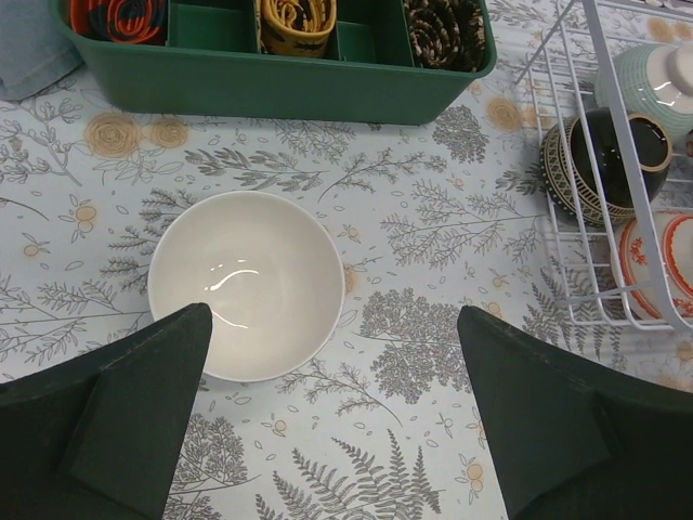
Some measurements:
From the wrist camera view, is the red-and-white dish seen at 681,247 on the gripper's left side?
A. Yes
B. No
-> B. No
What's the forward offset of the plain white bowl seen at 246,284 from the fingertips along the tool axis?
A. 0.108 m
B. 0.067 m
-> A. 0.108 m
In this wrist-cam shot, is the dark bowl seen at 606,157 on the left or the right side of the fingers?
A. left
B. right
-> B. right
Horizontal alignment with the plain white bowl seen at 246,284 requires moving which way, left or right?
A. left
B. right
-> A. left
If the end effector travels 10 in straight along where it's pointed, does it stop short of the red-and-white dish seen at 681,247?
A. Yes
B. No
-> B. No
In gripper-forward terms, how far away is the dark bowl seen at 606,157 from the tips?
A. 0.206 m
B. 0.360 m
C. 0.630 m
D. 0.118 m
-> A. 0.206 m
